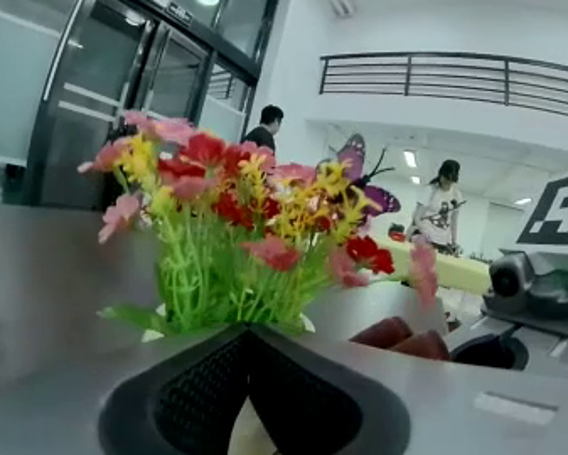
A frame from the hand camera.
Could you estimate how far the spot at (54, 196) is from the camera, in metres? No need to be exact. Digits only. 1.70
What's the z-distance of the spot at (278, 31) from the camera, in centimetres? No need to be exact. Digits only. 305
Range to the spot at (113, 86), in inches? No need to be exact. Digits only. 72
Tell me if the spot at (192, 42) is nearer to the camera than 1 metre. no
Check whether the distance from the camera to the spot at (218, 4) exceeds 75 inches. yes
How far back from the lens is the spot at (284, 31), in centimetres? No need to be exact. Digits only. 303
